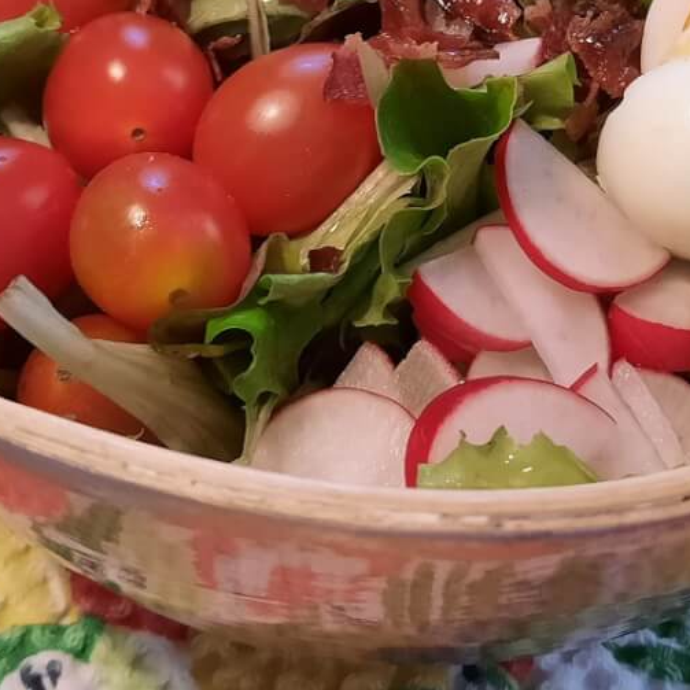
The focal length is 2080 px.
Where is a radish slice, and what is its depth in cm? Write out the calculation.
Pixel: (517, 420)
Opposite edges: (416, 420), (619, 428)
Apparent span = sqrt((619 - 416)^2 + (428 - 420)^2) = 203 px
Real span ≈ 2.6 cm
Depth = focal length * real span / apparent span = 2080 * 2.6 / 203 = 26.6 cm
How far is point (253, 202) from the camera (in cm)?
29.3
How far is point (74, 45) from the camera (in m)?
0.305
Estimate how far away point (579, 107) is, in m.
0.304
